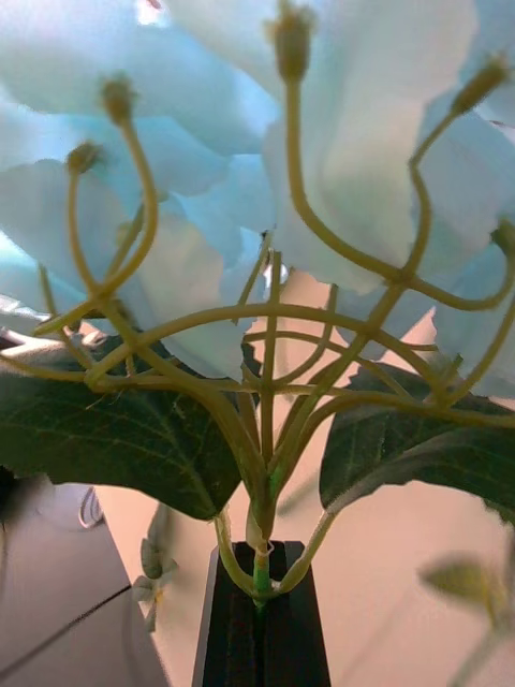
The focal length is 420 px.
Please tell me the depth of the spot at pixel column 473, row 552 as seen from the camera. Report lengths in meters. roughly 0.325 meters
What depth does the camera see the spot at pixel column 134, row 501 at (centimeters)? roughly 58.3 centimeters
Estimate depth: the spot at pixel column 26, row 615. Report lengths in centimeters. roughly 177.5 centimeters
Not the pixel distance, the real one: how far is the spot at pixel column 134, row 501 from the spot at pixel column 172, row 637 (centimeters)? roughly 17.9 centimeters
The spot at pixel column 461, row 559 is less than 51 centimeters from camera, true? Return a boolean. true
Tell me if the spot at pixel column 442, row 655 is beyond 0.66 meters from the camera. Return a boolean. false
